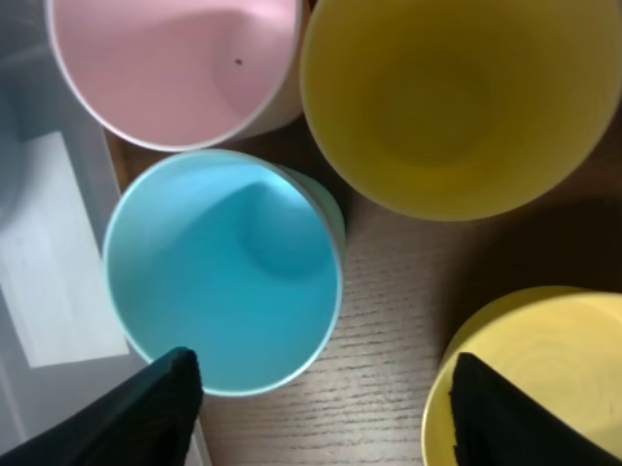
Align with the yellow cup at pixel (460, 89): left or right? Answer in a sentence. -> Compared with the jaws, the yellow cup at pixel (460, 89) is off to the right.
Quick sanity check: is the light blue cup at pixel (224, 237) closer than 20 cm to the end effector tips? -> Yes.
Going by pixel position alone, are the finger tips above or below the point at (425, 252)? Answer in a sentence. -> The finger tips appear below the point at (425, 252) in the frame.
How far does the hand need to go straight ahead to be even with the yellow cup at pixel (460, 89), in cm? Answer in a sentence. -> The gripper's remaining advance to be level with the yellow cup at pixel (460, 89) is 11.7 cm.
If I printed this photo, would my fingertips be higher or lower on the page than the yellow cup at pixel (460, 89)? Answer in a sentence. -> In the photo, the fingertips appear lower than the yellow cup at pixel (460, 89).
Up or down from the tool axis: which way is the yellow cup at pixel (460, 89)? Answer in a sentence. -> For pointing at the yellow cup at pixel (460, 89), the required vertical shift in the end effector's frame is up.
